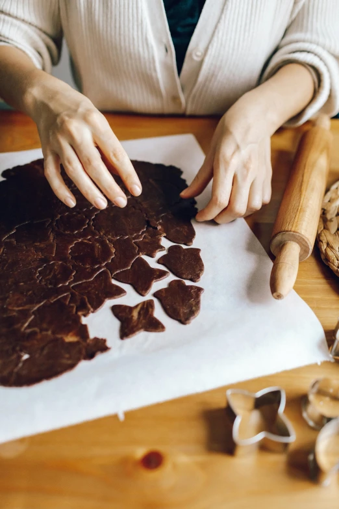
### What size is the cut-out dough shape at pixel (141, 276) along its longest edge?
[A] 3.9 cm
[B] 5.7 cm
B

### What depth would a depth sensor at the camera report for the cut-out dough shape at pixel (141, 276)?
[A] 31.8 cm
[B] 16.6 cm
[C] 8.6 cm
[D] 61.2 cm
D

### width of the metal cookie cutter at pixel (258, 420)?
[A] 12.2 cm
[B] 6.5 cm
B

